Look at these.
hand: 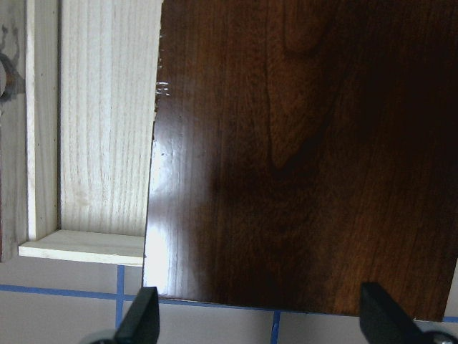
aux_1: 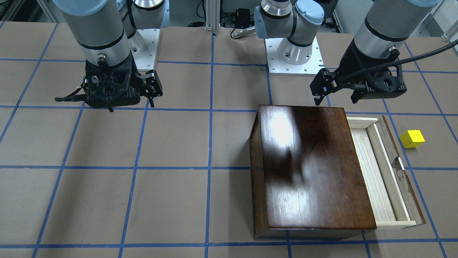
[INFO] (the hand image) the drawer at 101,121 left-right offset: Left by 14.8 centimetres
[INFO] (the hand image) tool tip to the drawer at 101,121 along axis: 19.2 centimetres
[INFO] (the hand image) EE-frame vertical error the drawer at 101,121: Up by 9.0 centimetres
